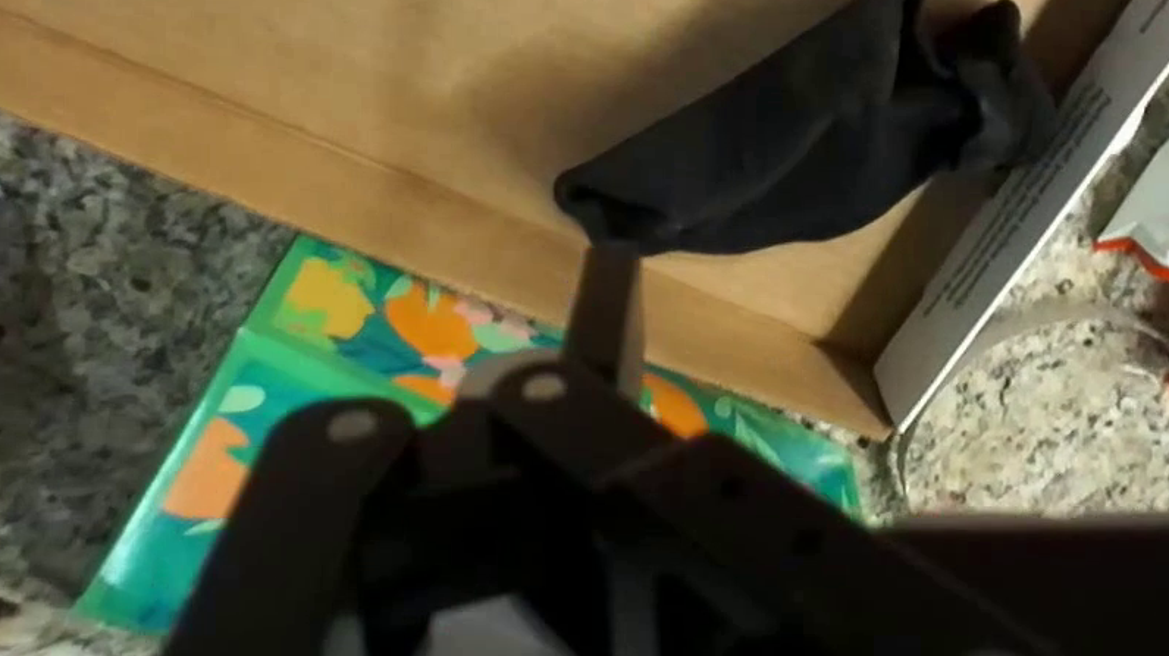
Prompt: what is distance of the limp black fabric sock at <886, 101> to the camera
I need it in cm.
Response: 32.4 cm

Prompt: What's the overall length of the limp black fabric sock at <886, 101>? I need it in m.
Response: 0.147 m

